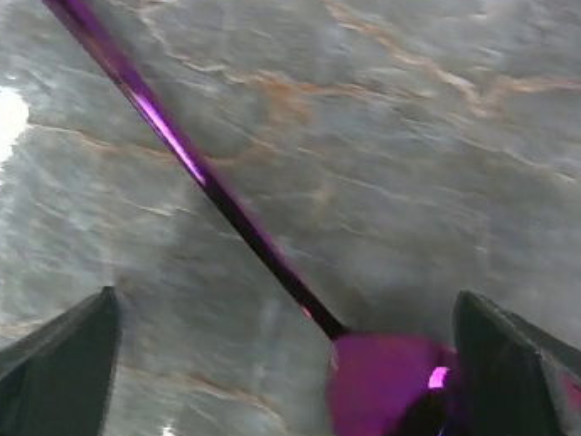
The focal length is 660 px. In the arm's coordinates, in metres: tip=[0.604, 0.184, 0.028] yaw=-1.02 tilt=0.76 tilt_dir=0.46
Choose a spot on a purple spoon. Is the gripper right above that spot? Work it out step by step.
Purple spoon: at (396, 411)
Spot straight below the gripper: (283, 303)
Gap right in the picture: about 0.024 m
Gap up in the picture: about -0.023 m
Picture right, in the arm's axes = (cos(yaw), sin(yaw)) = (cos(-1.02), sin(-1.02)) = (0.523, -0.852)
Picture up, in the arm's axes = (-sin(yaw), cos(yaw)) = (0.852, 0.523)
Move = gap right * picture right + gap up * picture up = 0.024 * (0.523, -0.852) + (-0.023) * (0.852, 0.523) = (-0.007, -0.032) m
Target = tip + move = (0.604, 0.184) + (-0.007, -0.032) = (0.597, 0.152) m
Distance to move = sqrt((-0.007)^2 + (-0.032)^2) = 0.033 m
Lined up (within 0.02 m)? 0.033 >= 0.02, so no
